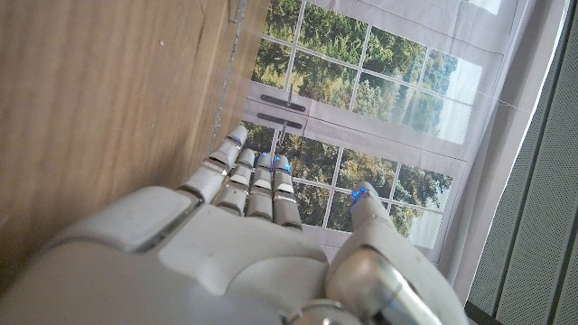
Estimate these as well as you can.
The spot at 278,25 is 35 mm above the table.
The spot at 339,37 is 203 mm above the table.
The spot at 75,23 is 0 mm above the table.
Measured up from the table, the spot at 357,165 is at 357 mm.
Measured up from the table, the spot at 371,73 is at 320 mm.
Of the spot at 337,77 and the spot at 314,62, the spot at 314,62 is lower.
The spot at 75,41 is 0 mm above the table.
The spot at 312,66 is 150 mm above the table.
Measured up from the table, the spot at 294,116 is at 135 mm.
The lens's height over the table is 68 mm.
